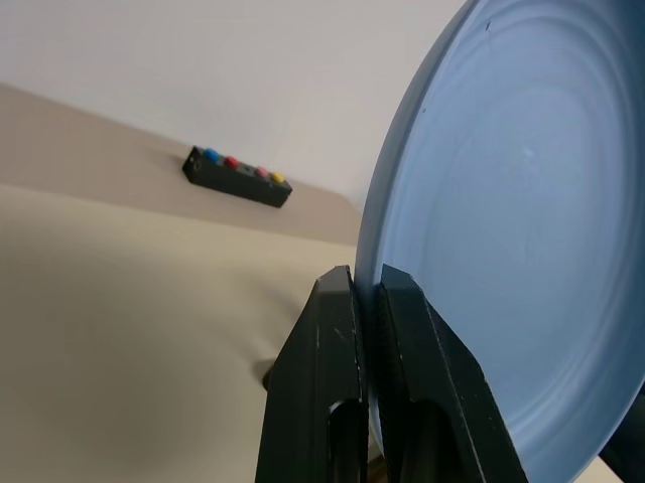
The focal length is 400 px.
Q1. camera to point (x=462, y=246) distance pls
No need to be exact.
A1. 0.13 metres

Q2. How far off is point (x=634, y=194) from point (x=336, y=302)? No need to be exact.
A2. 0.19 metres

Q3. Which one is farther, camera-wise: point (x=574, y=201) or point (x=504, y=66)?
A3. Point (x=574, y=201)

